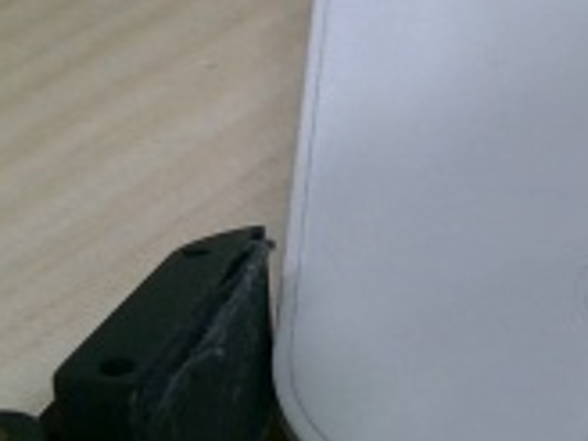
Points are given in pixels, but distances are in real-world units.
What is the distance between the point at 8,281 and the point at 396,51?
0.209 ft

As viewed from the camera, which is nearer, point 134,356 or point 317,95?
point 134,356

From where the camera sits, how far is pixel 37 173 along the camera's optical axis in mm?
129

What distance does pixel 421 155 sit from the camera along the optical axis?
0.10m

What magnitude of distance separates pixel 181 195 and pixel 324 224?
0.116 ft

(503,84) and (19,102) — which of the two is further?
(19,102)

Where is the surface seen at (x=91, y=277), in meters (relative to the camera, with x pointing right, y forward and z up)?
(-0.028, 0.120, -0.008)

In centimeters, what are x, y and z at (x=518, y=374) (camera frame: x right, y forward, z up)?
(2.6, 8.8, -1.8)

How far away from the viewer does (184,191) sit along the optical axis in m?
0.13

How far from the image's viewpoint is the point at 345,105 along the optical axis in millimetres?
106

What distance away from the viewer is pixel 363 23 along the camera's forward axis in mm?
114

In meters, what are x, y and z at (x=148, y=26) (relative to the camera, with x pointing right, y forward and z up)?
(-0.024, 0.143, 0.033)

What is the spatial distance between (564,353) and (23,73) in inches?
3.85

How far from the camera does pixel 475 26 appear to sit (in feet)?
0.38

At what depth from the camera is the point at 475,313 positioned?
92 mm

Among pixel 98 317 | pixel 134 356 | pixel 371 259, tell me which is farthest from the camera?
pixel 98 317

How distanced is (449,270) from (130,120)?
0.207ft

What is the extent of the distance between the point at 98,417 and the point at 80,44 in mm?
91

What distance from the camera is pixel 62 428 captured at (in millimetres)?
67

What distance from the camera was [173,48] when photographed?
0.14m

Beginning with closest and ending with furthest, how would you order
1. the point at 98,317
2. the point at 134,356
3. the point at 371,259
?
the point at 134,356 < the point at 371,259 < the point at 98,317

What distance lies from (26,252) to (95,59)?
36 millimetres
